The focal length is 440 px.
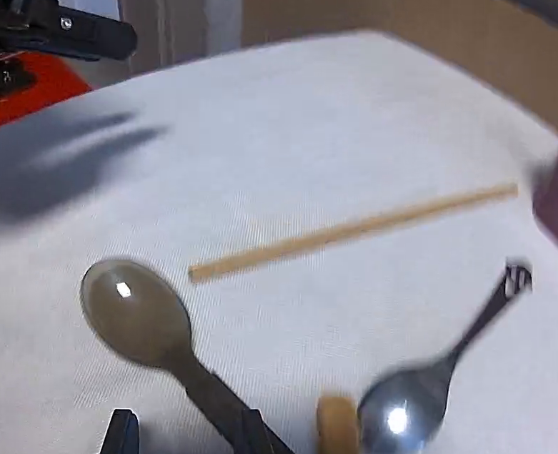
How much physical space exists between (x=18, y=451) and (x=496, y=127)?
1.137 feet

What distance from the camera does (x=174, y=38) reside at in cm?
53.6

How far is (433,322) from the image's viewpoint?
0.165m

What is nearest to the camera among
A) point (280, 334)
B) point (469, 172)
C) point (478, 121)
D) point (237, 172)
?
point (280, 334)

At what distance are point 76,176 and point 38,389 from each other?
0.385ft

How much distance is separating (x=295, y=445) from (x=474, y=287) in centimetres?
10.9

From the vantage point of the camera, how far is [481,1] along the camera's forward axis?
32.8cm

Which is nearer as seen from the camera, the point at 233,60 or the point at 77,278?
the point at 77,278

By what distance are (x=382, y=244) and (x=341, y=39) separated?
0.263 m

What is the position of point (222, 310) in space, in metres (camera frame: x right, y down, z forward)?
(-0.020, 0.030, 0.156)

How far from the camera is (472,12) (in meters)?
0.341

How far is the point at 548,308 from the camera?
0.180m

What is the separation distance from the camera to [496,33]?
0.332m

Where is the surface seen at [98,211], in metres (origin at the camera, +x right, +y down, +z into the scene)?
(-0.081, -0.008, 0.187)

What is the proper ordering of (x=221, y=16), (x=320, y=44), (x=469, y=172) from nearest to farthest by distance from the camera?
(x=469, y=172), (x=320, y=44), (x=221, y=16)

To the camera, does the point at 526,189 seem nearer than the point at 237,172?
No

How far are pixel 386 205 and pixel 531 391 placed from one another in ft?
0.356

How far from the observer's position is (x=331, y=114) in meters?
0.270

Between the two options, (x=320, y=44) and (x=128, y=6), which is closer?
(x=320, y=44)

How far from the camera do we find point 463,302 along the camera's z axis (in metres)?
0.175

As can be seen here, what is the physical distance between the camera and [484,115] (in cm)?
31.1

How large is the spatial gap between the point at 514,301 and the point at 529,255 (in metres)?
0.038

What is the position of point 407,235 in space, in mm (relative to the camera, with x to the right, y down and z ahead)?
(60, 2, 198)
